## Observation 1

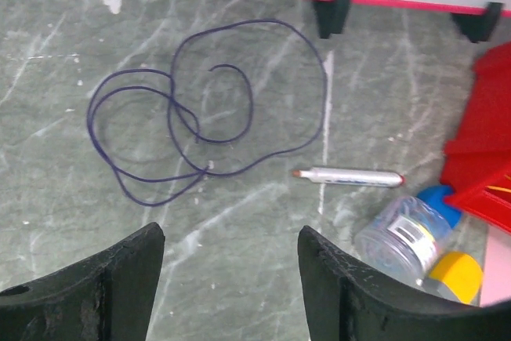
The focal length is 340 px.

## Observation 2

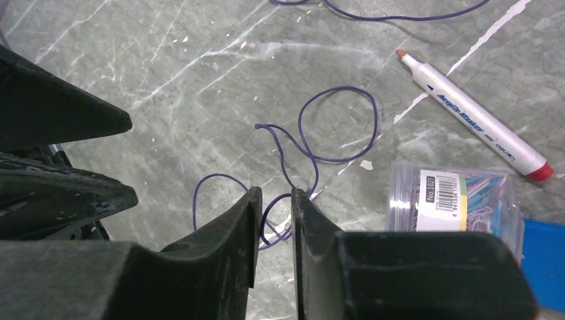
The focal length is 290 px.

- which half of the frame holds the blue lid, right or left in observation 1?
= right
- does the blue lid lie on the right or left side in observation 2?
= right
